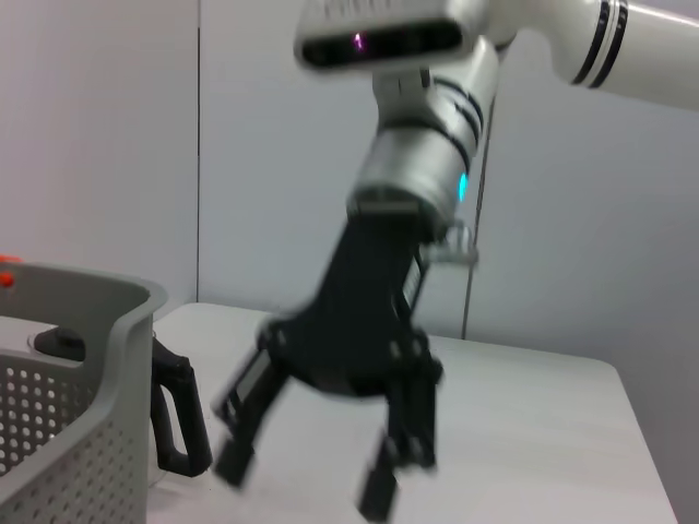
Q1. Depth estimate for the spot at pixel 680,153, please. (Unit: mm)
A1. In camera coordinates, the spot at pixel 680,153 has a depth of 780mm.

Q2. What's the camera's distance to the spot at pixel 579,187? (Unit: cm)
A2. In this image, the depth of the spot at pixel 579,187 is roughly 81.0cm.

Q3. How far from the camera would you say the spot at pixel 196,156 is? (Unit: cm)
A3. The spot at pixel 196,156 has a depth from the camera of 89.1cm.

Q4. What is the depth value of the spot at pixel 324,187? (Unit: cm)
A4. The spot at pixel 324,187 sits 86.9cm from the camera.

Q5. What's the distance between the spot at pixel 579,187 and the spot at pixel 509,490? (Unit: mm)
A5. Taking depth into account, the spot at pixel 579,187 and the spot at pixel 509,490 are 412mm apart.

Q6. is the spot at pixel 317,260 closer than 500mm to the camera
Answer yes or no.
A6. No

